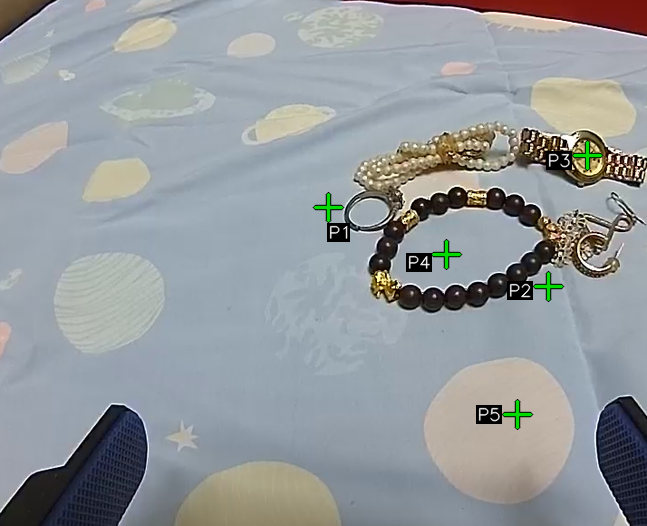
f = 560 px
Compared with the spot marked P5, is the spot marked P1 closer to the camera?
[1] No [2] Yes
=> 1
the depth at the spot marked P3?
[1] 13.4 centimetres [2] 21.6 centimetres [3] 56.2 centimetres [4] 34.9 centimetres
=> 2
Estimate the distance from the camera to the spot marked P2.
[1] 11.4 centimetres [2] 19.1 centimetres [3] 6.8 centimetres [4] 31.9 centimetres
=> 2
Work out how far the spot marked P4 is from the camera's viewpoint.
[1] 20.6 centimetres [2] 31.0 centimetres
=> 1
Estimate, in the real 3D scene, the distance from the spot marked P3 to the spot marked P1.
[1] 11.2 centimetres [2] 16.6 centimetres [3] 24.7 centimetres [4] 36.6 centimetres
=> 1
